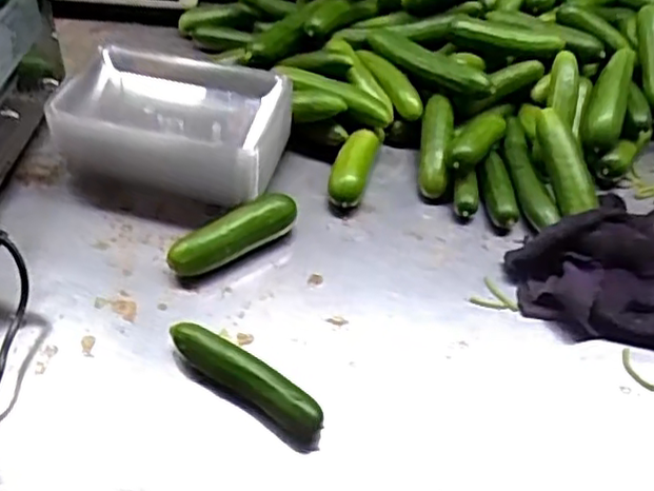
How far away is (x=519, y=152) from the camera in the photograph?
725 millimetres

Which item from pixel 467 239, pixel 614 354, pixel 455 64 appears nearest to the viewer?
pixel 614 354

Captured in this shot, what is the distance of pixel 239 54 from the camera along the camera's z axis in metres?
0.82

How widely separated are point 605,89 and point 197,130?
42.1cm

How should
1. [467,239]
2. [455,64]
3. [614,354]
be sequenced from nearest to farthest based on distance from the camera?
1. [614,354]
2. [467,239]
3. [455,64]

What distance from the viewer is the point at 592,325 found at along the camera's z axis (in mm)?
584

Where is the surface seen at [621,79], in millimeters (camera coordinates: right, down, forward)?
(313, -176, 758)

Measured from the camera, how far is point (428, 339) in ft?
1.95

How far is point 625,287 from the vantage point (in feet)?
1.97

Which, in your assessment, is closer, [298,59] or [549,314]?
[549,314]

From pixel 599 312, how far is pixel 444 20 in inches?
14.99

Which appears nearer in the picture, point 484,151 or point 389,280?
point 389,280

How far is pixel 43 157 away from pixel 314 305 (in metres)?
0.33

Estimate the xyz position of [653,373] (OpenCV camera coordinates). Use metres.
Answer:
(0.267, 0.105, 0.577)

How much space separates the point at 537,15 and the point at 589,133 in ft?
0.56

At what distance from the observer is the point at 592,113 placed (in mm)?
732

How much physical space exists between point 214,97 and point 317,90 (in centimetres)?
10.8

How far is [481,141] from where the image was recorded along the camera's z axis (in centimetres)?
70.6

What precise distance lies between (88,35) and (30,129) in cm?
24.7

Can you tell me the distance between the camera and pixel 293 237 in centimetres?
64.6

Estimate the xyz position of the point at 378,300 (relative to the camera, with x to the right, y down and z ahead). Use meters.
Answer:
(0.044, 0.047, 0.611)

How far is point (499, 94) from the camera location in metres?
0.76

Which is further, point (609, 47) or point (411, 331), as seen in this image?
point (609, 47)
